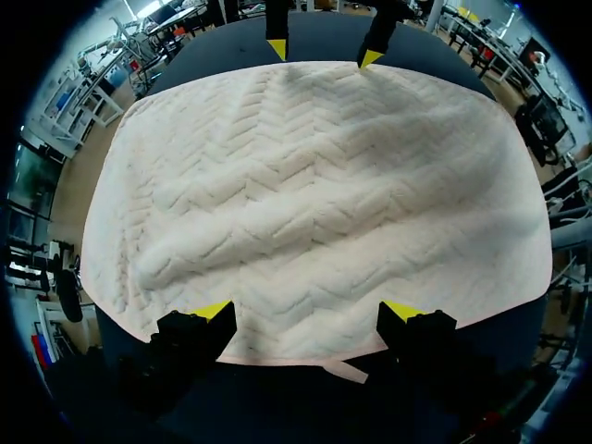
- How far away does the towel at 314,194 sit from the point where this was shot? (in cm)
- 13.6 cm
- Need depth of point 233,126 from the camera. (in cm)
- 15.4 cm
- How far is point 184,215 located from the towel at 314,194? (in cm)
- 10.6 cm
- I want to know how far point 433,84 is from point 339,180. (in cm)
- 22.1 cm
- Point 245,206 from point 319,227, distance? (in cm)
- 5.5 cm
- Let me know the depth of point 178,188. (in cm)
- 14.4 cm
- Roughly how much farther back than point 319,227 is point 433,84? (in cm)
- 3.4 cm
- Depth to point 245,206, please. (in cm)
- 13.6 cm
